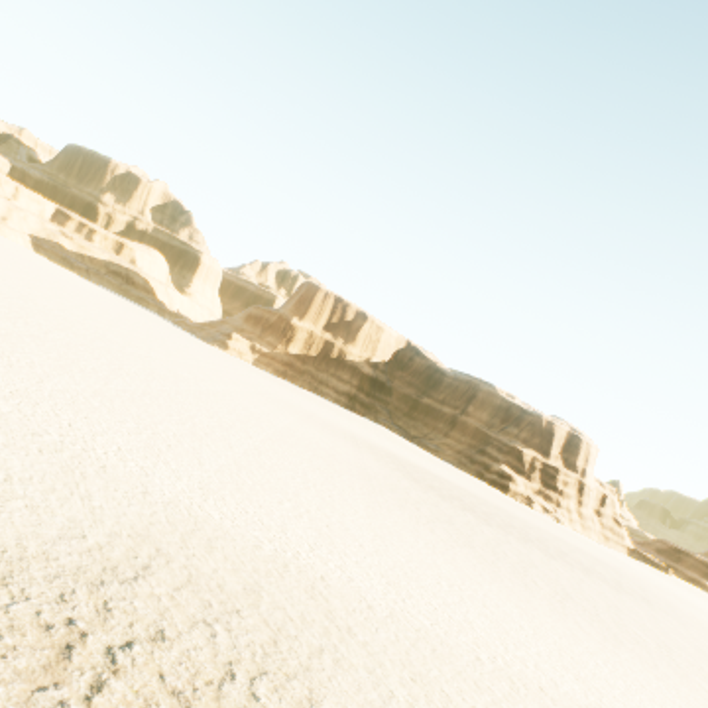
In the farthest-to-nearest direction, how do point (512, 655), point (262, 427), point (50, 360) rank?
point (262, 427) > point (50, 360) > point (512, 655)

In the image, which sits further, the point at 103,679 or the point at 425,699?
the point at 425,699

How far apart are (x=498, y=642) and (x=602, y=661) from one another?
13.9 feet

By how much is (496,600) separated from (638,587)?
111 ft

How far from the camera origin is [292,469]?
17.9 metres

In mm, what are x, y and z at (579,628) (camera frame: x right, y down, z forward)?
(5753, 7114, 15685)

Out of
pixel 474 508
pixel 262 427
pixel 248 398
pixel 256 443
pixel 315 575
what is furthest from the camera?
pixel 474 508

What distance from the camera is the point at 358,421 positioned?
76786 mm

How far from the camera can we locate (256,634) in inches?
241

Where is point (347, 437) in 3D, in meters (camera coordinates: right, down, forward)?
(-0.55, 6.12, 43.58)

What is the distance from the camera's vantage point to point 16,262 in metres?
52.6

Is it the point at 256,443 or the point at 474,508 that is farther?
the point at 474,508

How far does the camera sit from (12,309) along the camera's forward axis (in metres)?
21.7

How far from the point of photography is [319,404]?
75.2m

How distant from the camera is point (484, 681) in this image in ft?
26.8

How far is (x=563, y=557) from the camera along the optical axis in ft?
115

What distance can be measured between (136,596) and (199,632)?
693 mm

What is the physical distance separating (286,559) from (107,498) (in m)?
2.81

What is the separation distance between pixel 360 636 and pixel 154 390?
13858mm

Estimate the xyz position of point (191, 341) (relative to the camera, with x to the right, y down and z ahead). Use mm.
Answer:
(-18946, -981, 72788)

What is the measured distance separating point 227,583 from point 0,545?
2.62 m

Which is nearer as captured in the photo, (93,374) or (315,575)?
(315,575)

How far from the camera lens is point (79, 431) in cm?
1041
